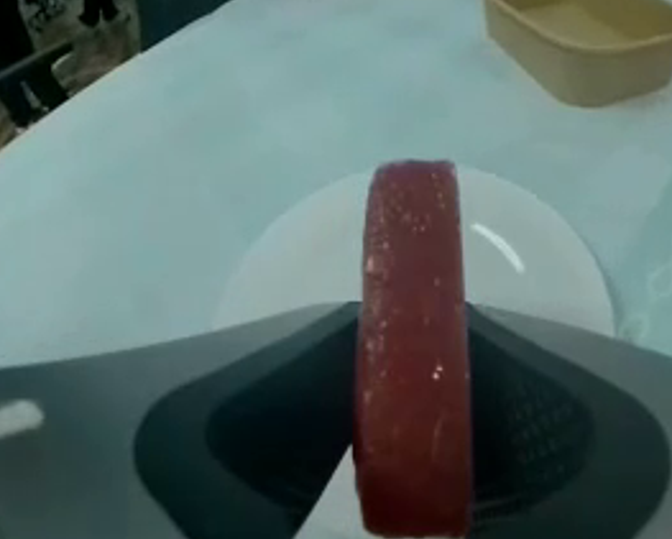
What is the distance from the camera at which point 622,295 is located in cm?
13.7

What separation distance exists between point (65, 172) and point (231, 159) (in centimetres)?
16.9

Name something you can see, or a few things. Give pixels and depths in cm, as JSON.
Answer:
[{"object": "tan tray", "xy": [591, 34], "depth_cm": 23.1}, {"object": "plate", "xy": [530, 233], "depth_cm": 15.5}]

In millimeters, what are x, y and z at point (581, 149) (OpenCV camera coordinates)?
(136, -59, 179)

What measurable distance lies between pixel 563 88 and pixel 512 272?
0.449 feet

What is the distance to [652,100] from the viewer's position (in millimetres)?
179

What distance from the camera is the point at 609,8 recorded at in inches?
8.46

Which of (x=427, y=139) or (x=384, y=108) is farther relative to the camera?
(x=384, y=108)

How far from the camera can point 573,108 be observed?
0.644ft

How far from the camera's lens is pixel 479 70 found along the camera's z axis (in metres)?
0.242

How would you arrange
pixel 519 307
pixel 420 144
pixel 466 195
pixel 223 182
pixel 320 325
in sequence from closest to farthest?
pixel 320 325, pixel 519 307, pixel 466 195, pixel 420 144, pixel 223 182

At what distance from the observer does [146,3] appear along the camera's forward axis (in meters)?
0.883

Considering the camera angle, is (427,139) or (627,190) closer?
(627,190)

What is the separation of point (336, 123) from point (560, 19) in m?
0.231

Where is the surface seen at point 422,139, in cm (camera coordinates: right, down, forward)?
(5.1, -7.6, 21.8)

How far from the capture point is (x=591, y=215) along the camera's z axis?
15.8 centimetres

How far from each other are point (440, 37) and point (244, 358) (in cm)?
31.4

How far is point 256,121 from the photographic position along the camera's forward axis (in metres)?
0.273
